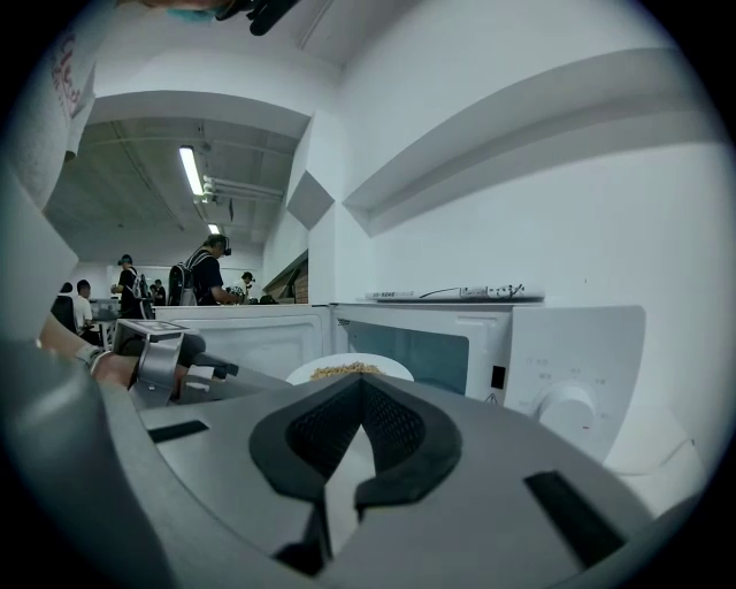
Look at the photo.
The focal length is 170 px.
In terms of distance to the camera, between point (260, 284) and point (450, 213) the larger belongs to point (260, 284).
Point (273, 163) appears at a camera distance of 2.206m.
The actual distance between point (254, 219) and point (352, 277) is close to 4.457m.
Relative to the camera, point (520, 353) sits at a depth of 0.098m.
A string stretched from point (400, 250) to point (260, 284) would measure 5.380m.
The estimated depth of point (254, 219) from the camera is 3.760m.
